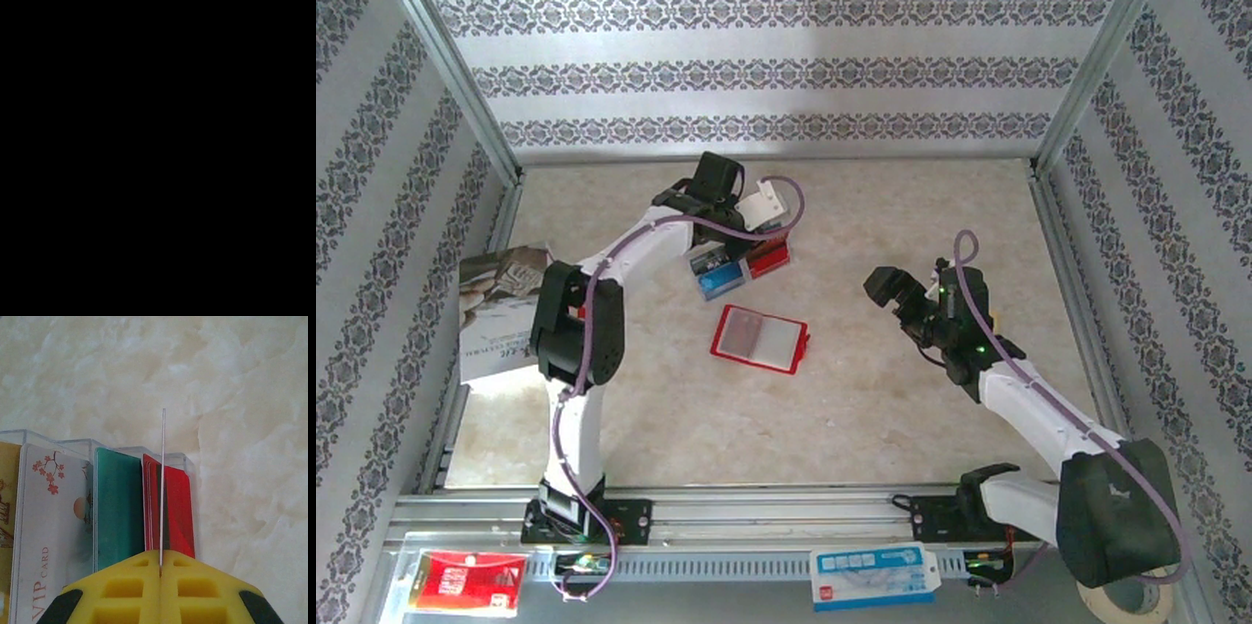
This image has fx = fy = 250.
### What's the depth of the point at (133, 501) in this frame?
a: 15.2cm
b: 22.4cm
a: 15.2cm

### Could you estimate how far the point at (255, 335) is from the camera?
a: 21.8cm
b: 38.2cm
a: 21.8cm

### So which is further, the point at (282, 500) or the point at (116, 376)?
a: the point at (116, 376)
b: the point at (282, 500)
a: the point at (116, 376)

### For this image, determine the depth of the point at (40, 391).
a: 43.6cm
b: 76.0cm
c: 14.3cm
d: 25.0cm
d: 25.0cm

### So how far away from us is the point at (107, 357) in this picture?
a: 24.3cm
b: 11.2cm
a: 24.3cm

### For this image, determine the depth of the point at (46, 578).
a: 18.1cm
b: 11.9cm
b: 11.9cm

